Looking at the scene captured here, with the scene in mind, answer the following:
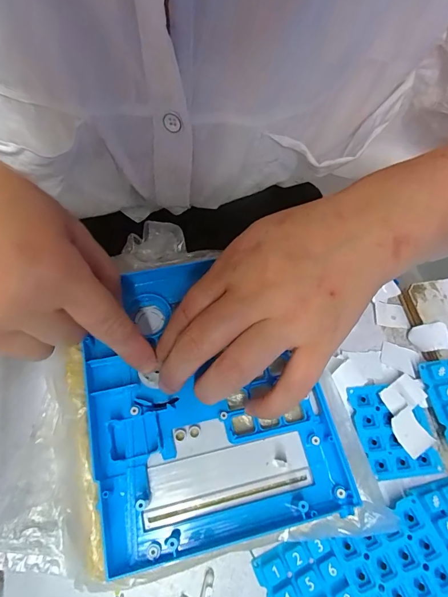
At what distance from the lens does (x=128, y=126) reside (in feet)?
0.67

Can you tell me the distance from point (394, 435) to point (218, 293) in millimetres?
160

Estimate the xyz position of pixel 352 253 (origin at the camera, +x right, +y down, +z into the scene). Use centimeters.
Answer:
(6.6, -2.3, 18.6)

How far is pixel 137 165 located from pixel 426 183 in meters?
0.17

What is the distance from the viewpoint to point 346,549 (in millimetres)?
211

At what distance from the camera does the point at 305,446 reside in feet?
0.69

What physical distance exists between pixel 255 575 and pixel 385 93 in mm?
319

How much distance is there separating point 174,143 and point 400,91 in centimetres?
15.7

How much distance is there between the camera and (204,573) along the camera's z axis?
0.20 metres

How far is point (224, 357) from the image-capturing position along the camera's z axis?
176 mm

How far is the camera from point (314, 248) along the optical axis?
18.7cm

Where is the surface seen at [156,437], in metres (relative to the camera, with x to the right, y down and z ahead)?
(-0.039, 0.081, 0.205)

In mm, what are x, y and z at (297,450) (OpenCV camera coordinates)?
(43, 89, 210)

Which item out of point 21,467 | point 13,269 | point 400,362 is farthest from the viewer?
point 400,362

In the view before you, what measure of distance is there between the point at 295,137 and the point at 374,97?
7.8 centimetres

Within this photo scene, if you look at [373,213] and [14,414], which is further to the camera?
[14,414]

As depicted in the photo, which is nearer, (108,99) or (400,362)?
(108,99)

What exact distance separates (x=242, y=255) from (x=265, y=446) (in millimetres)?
113

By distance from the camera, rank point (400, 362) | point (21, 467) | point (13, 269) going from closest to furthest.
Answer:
1. point (13, 269)
2. point (21, 467)
3. point (400, 362)

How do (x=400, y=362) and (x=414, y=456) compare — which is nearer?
(x=414, y=456)

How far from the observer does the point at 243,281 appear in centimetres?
17.9

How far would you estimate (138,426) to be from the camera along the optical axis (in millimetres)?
205

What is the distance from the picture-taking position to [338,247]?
18.7 centimetres
